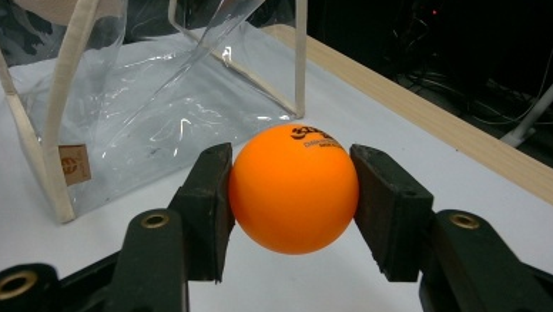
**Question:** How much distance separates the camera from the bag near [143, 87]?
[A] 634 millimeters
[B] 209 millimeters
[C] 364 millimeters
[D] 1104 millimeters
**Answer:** [C] 364 millimeters

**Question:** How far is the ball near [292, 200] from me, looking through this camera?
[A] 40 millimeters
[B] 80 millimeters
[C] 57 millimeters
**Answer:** [B] 80 millimeters

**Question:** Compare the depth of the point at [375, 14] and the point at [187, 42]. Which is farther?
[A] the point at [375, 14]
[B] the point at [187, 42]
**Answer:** [A] the point at [375, 14]

